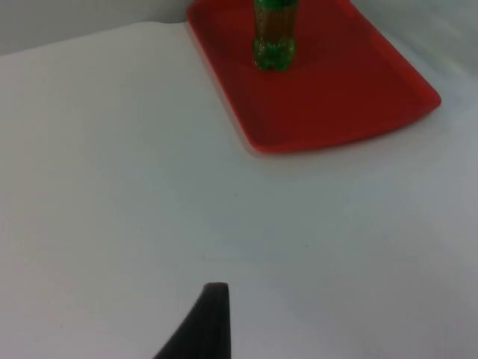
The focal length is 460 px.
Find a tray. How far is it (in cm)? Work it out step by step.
Location: (336, 96)
Endpoints: (216, 75), (420, 75)
Size in pixels = 420 - 216 = 204 px
Physical size: about 27.3 cm
Distance = focal length * physical size / size in pixels = 460 * 27.3 / 204 = 61.6 cm
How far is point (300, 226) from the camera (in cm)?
47.6
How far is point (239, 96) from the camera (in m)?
0.604
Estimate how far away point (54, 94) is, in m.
0.613
